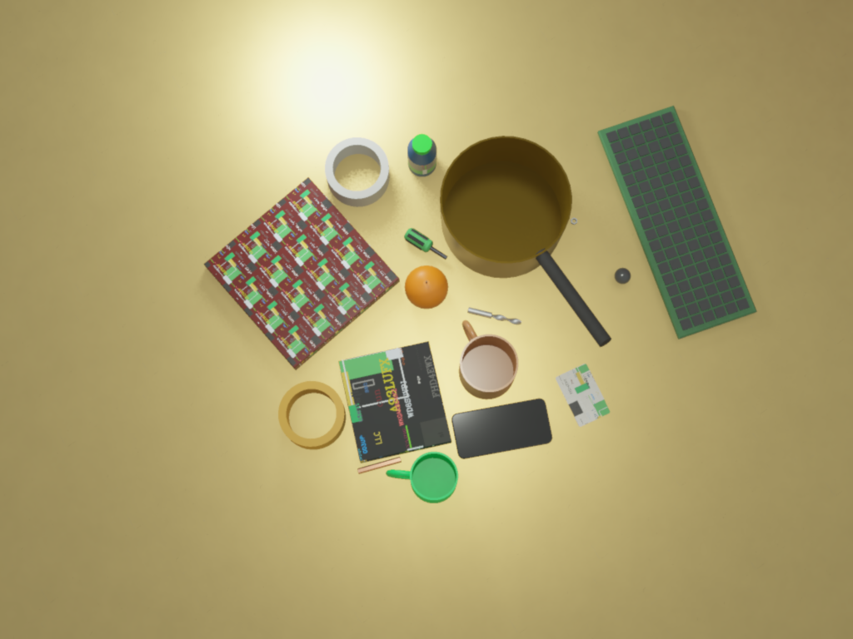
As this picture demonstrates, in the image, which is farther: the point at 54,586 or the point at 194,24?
the point at 194,24

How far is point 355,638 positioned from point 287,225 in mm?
644

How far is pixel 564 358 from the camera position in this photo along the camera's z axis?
2181mm

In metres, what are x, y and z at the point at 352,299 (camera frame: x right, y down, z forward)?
(-0.114, -0.030, 2.173)

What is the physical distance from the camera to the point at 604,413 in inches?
85.19

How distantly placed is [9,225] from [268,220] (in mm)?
415

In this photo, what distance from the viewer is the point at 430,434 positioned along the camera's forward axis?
2129mm

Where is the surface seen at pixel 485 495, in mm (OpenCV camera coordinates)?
(90, 269, 2141)

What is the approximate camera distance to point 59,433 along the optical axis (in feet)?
7.083

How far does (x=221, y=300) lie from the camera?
2.199m

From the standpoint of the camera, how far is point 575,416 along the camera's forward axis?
2163 millimetres

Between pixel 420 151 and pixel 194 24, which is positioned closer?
pixel 420 151

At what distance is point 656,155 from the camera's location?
222.6 centimetres

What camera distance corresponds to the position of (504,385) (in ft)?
6.848

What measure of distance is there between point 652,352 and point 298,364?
1.807 ft

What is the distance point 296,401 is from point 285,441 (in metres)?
0.064
